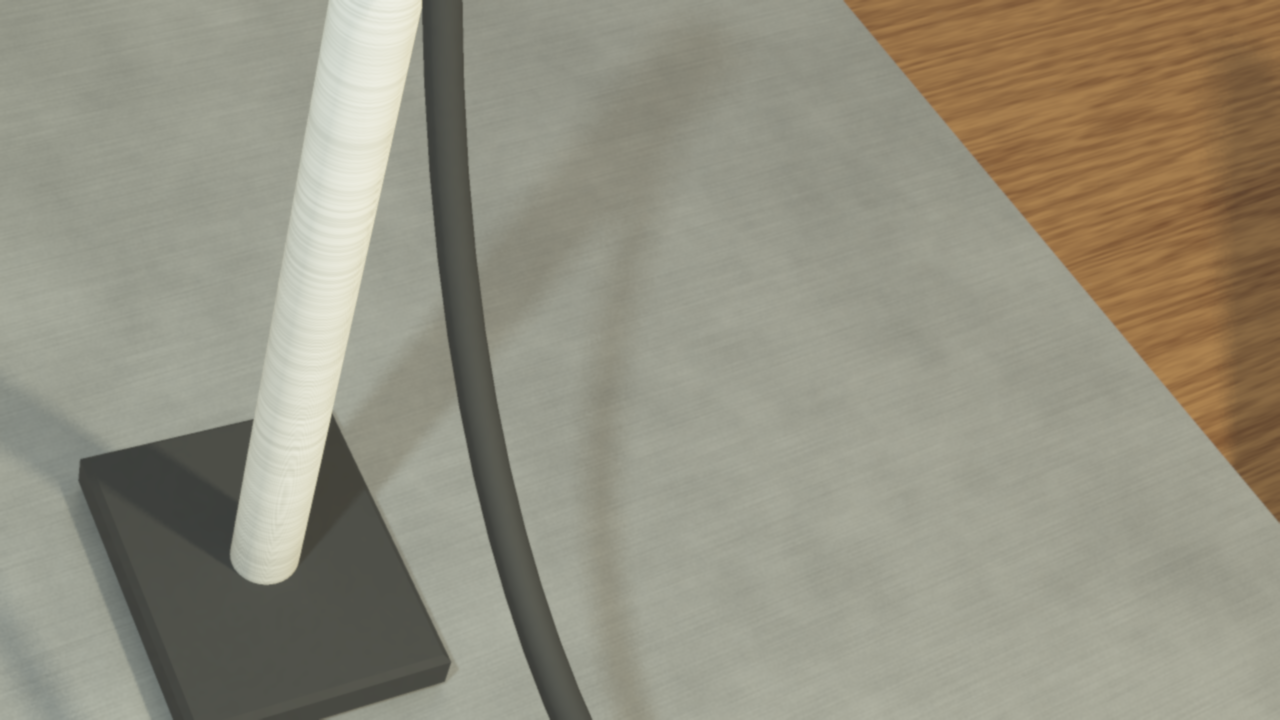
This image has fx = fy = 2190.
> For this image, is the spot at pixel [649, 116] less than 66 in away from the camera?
Yes.
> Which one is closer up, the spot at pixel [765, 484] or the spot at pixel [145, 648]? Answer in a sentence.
The spot at pixel [145, 648] is the nearer one.
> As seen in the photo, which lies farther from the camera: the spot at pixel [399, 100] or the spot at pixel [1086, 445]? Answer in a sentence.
The more distant is the spot at pixel [1086, 445].
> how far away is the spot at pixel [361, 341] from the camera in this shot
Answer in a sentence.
It's 28.0 in away.
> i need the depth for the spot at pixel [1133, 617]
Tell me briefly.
Roughly 28.2 in from the viewpoint.
